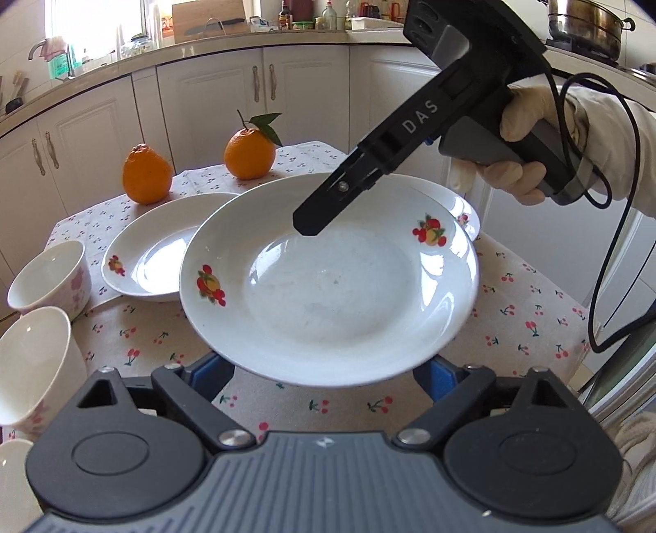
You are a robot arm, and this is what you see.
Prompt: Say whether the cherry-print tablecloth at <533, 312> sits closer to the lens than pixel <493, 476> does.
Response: no

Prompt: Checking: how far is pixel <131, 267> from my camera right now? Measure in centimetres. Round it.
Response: 28 cm

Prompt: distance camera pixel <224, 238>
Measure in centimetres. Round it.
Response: 19 cm

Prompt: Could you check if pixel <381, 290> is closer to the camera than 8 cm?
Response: no

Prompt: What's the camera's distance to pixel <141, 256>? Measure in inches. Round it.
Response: 12 in

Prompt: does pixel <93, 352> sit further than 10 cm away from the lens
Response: yes

